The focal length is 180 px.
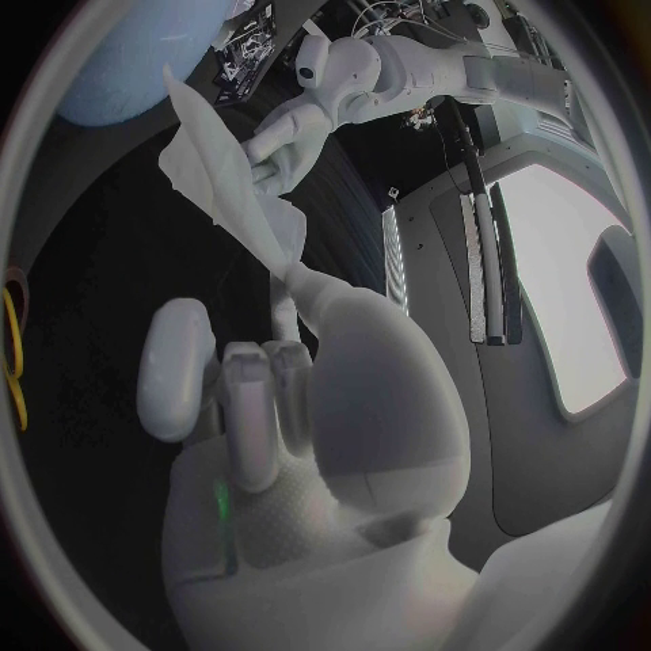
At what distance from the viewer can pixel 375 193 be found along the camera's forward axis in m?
2.703

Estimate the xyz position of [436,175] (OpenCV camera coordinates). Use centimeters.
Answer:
(183.7, -189.6, 218.5)

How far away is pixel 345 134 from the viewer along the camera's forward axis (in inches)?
80.95

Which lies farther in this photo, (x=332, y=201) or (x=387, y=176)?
(x=387, y=176)

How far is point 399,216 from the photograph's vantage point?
102.00 inches

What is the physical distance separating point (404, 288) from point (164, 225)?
7.043 ft

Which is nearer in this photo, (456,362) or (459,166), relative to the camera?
(456,362)

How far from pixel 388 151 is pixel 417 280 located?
1701 mm

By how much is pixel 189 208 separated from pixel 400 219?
2.850 m

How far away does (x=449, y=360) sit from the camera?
51.93 inches

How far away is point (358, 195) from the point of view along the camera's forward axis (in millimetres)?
2066

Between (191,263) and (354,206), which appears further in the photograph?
(354,206)

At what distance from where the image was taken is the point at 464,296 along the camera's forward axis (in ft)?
4.617

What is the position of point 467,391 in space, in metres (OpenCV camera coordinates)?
(1.146, 0.416, 1.115)

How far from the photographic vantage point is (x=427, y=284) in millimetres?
1777

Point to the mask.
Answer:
(223, 178)

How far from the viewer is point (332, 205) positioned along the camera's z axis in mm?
1410

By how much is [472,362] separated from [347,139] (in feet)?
8.926
